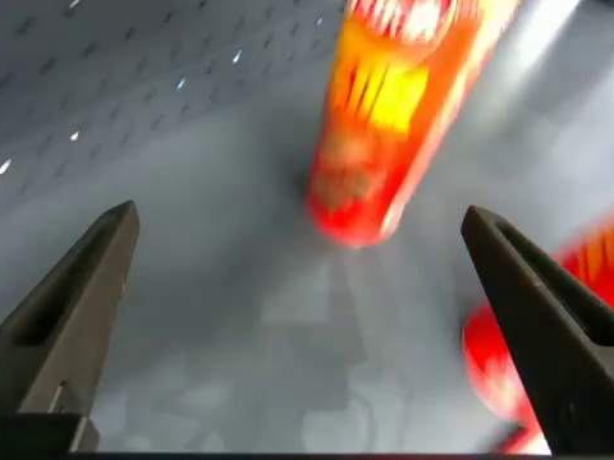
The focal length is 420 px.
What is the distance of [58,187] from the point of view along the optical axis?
27.8cm

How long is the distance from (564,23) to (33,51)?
0.438m

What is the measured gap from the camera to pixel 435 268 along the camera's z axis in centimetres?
26.5

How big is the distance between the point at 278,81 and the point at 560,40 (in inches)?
10.12

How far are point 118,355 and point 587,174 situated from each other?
33.5cm

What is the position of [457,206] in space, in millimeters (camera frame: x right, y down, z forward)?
(101, -16, 290)

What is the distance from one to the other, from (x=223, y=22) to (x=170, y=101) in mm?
66

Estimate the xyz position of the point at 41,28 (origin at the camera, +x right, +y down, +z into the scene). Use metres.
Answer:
(-0.145, -0.110, 0.216)

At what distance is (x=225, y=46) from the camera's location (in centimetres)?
30.0

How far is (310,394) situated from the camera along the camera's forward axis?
22.2 centimetres

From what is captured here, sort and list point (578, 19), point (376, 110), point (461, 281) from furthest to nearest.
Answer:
1. point (578, 19)
2. point (461, 281)
3. point (376, 110)

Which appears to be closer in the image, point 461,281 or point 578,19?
point 461,281

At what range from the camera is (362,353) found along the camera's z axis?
235 mm

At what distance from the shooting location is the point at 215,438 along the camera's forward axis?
0.680ft

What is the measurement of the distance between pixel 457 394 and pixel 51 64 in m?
0.294

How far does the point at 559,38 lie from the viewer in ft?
1.284

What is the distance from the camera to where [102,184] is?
0.282m

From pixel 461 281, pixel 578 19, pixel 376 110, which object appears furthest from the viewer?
pixel 578 19

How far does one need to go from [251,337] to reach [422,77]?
159mm

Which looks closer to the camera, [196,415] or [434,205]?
[196,415]

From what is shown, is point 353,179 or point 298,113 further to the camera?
point 298,113

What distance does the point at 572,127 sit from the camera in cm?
33.6

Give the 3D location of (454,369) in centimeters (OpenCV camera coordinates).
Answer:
(8.1, 7.7, 23.4)
